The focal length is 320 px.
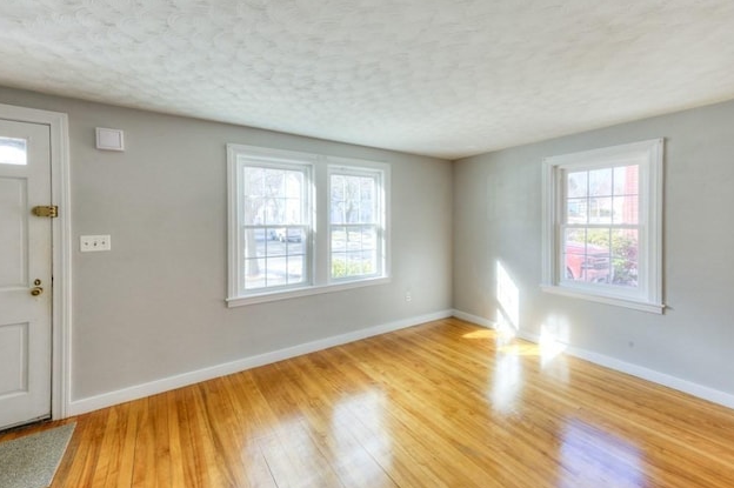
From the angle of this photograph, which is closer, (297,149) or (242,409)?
(242,409)

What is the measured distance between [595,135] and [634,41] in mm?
1771

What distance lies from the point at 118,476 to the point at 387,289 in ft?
9.91

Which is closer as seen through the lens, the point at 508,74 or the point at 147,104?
the point at 508,74

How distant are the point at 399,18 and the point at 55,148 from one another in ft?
8.40

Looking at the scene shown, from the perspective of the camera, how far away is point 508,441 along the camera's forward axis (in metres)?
2.12

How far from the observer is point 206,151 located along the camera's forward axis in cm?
293

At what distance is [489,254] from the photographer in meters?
4.35

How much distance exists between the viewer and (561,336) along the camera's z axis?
11.9 ft

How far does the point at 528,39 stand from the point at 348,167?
2393 mm

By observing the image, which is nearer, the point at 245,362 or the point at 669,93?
the point at 669,93

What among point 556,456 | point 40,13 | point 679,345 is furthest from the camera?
point 679,345

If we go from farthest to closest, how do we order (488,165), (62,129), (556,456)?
(488,165)
(62,129)
(556,456)

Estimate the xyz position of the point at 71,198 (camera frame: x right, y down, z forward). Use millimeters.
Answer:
(-2204, -342, 2395)

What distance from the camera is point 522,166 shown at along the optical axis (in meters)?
3.92

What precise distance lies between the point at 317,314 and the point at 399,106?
231 cm

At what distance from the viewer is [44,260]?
231cm

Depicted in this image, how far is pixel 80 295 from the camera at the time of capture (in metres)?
2.44

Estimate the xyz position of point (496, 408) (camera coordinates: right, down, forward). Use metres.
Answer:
(1.00, 1.27, 2.50)

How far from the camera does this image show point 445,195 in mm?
4767

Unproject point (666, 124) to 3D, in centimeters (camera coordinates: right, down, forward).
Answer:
(259, -104, 283)

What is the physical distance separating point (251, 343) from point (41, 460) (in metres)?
1.54

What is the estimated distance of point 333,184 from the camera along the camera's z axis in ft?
12.4
